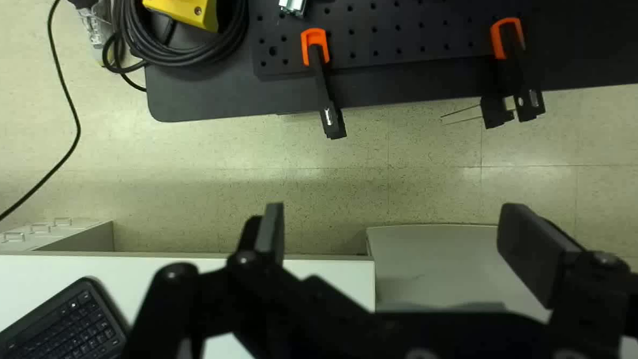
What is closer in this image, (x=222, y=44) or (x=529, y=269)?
(x=529, y=269)

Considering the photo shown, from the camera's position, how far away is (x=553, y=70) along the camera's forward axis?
476 millimetres

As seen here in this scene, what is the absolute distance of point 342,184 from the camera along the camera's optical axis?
1.45 m

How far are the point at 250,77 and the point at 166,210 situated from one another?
119.1 cm

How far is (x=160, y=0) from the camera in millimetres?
468

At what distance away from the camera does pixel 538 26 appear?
46.9 cm

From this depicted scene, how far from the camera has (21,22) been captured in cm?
152.5

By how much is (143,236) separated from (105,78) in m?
0.64

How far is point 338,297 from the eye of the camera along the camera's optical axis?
93 millimetres

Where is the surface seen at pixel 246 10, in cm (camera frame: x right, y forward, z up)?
(-9.2, 50.1, 21.6)

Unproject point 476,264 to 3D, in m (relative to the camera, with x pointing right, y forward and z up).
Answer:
(0.384, 0.960, -0.207)

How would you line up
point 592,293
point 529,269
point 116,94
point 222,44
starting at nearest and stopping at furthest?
1. point 592,293
2. point 529,269
3. point 222,44
4. point 116,94

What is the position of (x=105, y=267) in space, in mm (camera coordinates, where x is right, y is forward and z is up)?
(-406, 748, -167)

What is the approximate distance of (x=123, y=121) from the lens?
153.5 cm

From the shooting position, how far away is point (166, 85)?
1.784 ft

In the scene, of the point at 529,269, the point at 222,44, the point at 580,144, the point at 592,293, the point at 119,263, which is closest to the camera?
the point at 592,293

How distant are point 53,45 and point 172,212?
79.1 centimetres

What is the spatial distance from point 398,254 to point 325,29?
0.73 metres

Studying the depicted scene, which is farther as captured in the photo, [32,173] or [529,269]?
[32,173]

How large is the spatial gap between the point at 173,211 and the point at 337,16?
4.189 feet

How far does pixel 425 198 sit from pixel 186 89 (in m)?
1.04

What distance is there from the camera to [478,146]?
1347 mm

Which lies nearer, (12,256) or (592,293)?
(592,293)
